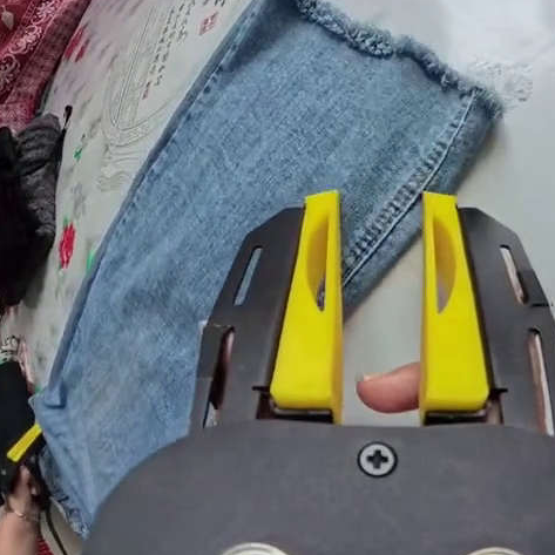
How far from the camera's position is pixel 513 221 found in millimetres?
148

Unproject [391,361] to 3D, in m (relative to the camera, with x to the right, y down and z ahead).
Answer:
(0.069, 0.055, 0.198)

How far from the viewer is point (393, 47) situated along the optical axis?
18.1cm

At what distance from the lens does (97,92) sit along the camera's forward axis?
56.8 centimetres

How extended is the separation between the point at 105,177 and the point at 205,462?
52.2cm

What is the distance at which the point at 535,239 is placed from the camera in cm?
14.0

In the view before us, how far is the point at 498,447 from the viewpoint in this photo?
0.146 feet

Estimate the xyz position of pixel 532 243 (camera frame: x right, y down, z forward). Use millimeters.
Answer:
(136, -13, 141)

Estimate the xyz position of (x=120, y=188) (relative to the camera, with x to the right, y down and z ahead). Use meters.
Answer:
(-0.224, -0.112, 0.433)

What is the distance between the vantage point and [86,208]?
51.1 centimetres

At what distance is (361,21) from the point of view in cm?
20.8

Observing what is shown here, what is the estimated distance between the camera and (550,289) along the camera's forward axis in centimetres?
13.5

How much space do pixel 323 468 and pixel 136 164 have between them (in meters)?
0.44

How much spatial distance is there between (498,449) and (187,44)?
1.649 feet

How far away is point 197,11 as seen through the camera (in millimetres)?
375

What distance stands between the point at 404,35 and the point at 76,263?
1.863 feet
